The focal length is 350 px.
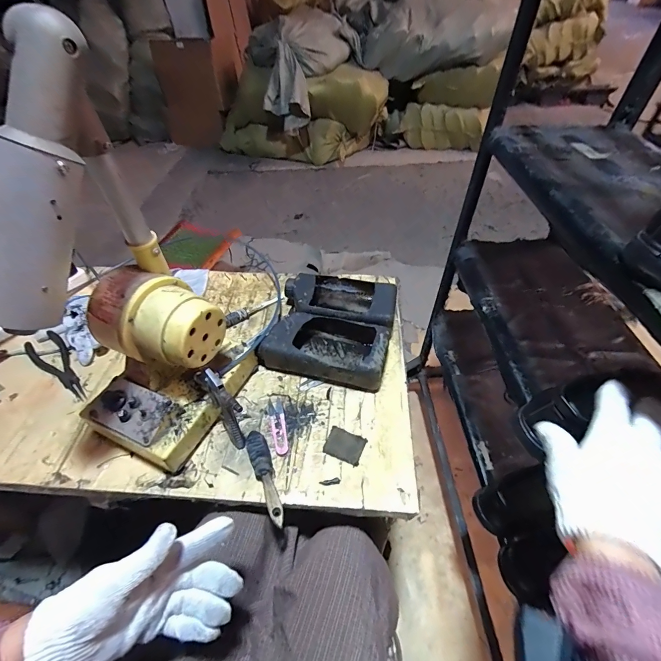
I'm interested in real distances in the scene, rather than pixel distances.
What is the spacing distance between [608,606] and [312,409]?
0.41m

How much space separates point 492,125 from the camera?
1.872ft

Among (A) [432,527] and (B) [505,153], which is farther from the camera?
(A) [432,527]

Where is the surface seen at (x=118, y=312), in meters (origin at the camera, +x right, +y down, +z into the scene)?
(-0.265, -0.023, 0.433)

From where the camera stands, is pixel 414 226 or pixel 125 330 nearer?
pixel 125 330

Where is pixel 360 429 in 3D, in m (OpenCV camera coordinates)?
(0.046, 0.154, 0.543)

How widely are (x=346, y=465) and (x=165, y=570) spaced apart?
0.827ft

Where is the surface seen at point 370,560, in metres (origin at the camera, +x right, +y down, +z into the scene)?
(0.055, 0.315, 0.475)

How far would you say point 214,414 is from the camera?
0.54 meters

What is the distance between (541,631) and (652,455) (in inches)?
6.99

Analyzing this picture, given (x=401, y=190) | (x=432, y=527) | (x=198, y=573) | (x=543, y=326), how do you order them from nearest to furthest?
(x=198, y=573), (x=543, y=326), (x=432, y=527), (x=401, y=190)

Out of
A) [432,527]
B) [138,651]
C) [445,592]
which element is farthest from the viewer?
[432,527]

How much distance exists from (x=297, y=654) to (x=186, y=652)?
0.12 meters

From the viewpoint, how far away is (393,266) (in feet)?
5.53

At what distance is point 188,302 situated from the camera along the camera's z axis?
17.77 inches

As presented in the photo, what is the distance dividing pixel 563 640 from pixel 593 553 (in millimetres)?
61

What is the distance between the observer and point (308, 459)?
1.670 ft

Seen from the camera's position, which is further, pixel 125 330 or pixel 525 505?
pixel 525 505

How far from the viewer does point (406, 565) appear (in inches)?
33.24

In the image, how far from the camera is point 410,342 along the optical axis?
129.8 centimetres

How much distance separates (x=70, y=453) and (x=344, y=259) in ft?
4.44

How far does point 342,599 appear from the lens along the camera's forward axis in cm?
42.4

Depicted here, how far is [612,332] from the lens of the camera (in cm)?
57.5
